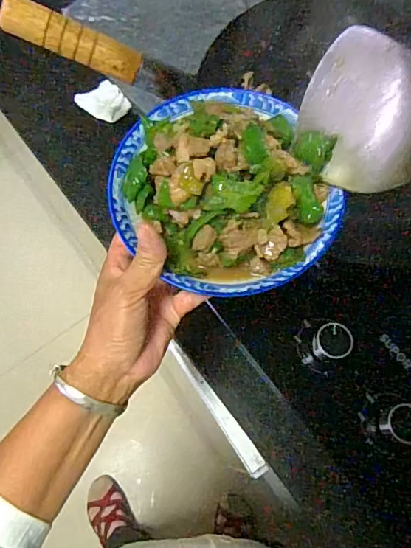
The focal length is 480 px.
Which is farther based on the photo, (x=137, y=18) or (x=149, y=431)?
(x=149, y=431)

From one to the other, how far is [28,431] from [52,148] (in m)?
0.45

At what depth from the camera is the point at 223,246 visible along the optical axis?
346 mm

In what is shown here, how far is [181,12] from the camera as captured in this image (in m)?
0.73

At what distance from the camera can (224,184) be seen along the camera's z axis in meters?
0.34

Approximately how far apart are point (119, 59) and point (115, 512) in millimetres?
1021

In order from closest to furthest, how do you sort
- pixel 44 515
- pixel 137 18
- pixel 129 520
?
pixel 44 515 → pixel 137 18 → pixel 129 520

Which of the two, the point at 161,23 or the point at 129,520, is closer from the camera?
the point at 161,23

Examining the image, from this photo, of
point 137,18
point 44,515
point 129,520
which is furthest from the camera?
point 129,520

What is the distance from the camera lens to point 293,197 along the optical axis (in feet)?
1.14

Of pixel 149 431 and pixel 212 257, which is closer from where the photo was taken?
pixel 212 257

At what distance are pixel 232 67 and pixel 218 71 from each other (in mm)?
23

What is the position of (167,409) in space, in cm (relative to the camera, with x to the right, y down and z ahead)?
(-9.8, 35.0, 122.9)

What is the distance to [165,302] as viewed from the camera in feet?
1.22

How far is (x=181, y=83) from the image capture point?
474 millimetres

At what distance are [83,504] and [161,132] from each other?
101.8 cm

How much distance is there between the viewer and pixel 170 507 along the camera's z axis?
1151 millimetres

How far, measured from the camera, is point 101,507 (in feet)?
3.66

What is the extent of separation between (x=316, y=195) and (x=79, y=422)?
0.783 ft

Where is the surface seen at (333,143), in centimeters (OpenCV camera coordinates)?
(9.3, -9.5, 34.9)

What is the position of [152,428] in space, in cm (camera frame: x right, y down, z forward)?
(-13.6, 39.2, 121.3)

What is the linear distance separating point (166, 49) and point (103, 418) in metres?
0.57

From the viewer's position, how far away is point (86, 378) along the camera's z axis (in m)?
0.32
